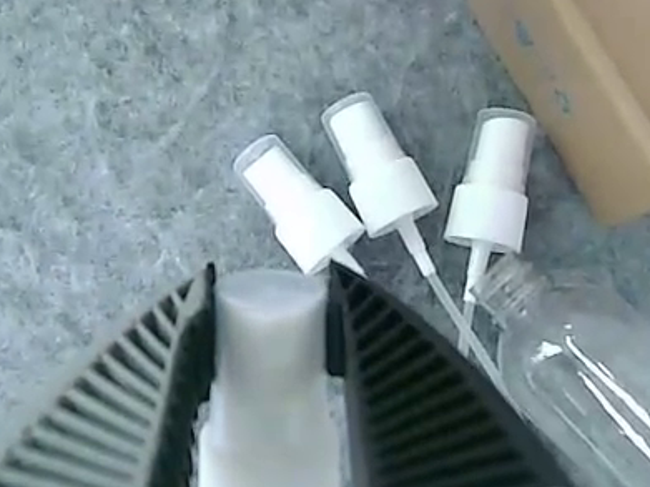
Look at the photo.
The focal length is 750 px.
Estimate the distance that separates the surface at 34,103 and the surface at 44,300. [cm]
About 6.6 cm
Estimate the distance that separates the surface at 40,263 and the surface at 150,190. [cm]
About 4.2 cm
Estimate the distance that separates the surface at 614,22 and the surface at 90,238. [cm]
About 18.6 cm
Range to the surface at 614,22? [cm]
About 24.9 cm
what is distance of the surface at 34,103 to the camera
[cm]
About 24.9 cm
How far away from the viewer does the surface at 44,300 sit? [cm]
About 23.8 cm
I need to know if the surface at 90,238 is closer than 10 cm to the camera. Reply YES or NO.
NO
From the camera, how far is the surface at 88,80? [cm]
About 24.9 cm
